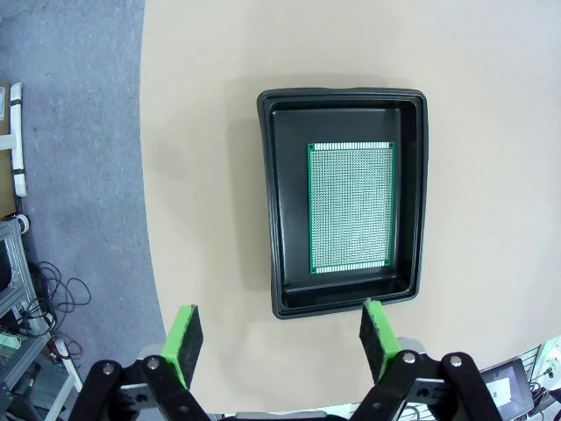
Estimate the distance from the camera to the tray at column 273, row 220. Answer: 24.6 centimeters
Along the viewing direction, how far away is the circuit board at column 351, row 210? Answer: 28.2 centimeters
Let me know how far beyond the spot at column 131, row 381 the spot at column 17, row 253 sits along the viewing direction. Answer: 86.0 centimeters
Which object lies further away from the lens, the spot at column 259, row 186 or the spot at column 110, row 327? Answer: the spot at column 110, row 327
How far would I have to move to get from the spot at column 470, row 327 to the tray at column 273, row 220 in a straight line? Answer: 30.8 centimeters
